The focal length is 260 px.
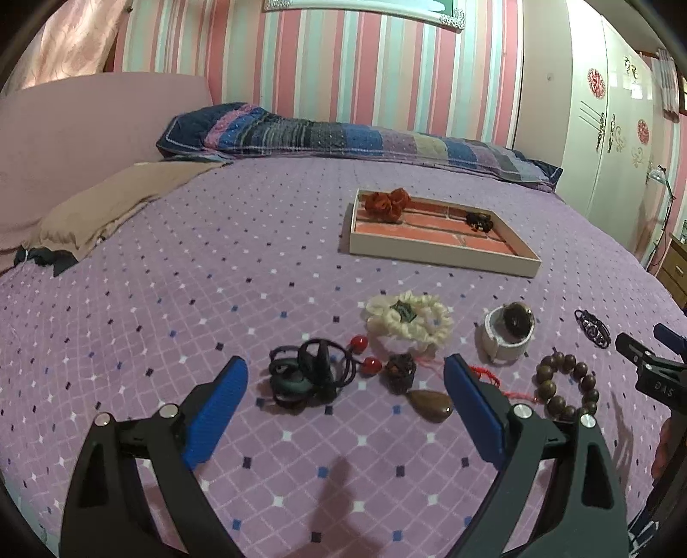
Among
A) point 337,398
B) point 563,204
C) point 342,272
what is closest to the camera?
point 337,398

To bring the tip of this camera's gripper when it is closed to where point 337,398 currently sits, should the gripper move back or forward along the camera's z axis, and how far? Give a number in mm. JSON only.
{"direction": "forward", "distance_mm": 63}

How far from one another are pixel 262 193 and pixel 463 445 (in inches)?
24.82

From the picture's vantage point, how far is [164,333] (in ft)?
0.715

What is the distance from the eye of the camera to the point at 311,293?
29.5 cm

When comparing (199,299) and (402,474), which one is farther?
(199,299)

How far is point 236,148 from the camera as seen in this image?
1.024 meters

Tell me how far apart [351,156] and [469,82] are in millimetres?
1220

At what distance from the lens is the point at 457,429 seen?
171 millimetres

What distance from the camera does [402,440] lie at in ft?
0.542

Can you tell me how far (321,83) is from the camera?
137.2 centimetres

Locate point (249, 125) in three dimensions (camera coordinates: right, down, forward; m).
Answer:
(-0.473, -0.786, 1.102)

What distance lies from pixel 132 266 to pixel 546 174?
73.46 inches

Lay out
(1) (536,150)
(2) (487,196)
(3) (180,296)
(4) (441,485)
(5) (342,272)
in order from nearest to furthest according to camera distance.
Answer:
1. (4) (441,485)
2. (3) (180,296)
3. (5) (342,272)
4. (2) (487,196)
5. (1) (536,150)

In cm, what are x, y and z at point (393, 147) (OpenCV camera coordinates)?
(22.0, -60.0, 106.2)

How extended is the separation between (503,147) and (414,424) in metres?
1.966

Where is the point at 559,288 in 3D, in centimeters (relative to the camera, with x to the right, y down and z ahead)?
(37.8, 1.2, 35.0)

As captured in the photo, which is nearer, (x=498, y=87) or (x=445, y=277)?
(x=445, y=277)

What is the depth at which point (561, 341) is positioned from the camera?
246 millimetres

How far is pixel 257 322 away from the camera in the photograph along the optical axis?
0.250 meters

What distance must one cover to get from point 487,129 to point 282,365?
81.62 inches

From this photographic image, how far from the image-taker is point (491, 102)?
4.487ft

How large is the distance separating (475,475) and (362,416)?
0.104 m

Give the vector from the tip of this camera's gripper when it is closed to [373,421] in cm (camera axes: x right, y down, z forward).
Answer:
(2.2, 6.9, 4.7)

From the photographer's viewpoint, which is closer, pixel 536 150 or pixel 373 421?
pixel 373 421

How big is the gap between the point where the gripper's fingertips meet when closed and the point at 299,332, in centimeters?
12.5

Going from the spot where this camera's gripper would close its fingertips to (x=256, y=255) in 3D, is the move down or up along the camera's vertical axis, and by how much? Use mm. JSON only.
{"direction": "up", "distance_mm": 71}
